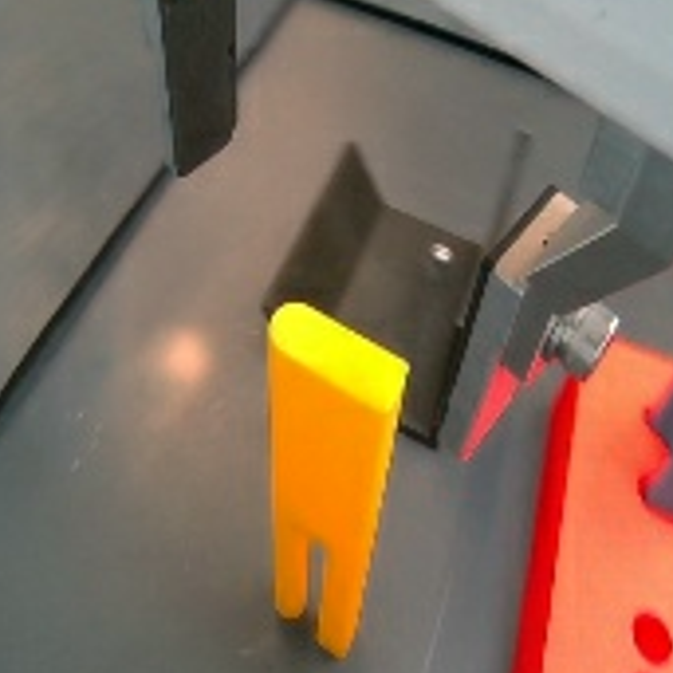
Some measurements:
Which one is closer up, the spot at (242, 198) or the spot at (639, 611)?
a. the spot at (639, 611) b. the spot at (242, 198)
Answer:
a
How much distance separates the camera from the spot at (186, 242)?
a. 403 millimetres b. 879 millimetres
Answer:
a
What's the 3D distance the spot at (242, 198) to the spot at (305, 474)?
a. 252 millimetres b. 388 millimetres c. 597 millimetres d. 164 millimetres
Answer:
a
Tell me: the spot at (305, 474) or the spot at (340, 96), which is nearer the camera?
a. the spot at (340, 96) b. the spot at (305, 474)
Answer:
b
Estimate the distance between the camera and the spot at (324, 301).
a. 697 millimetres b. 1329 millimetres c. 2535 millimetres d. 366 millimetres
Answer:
d
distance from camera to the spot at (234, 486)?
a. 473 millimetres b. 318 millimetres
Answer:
b
